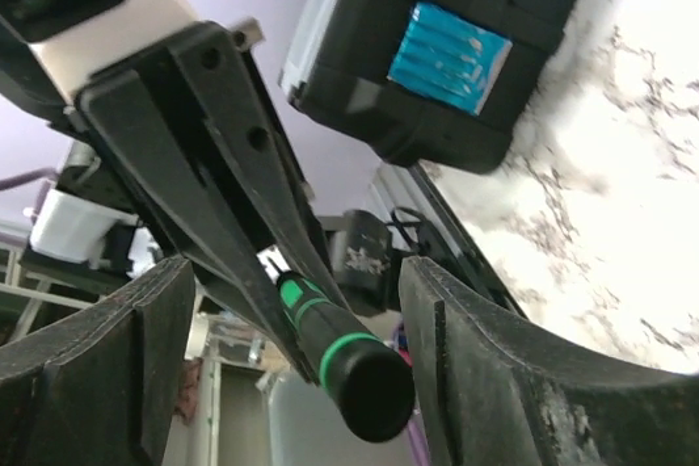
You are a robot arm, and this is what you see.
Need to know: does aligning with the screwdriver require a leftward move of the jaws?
no
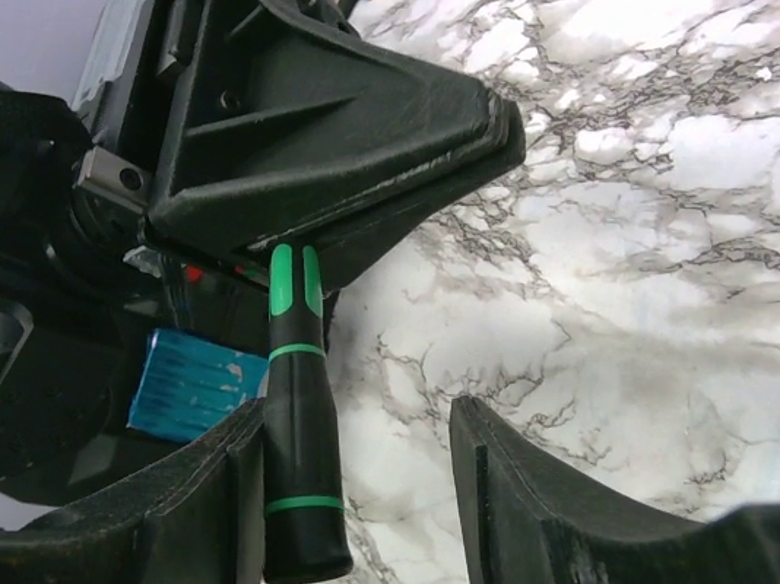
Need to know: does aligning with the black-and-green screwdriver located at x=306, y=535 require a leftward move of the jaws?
yes
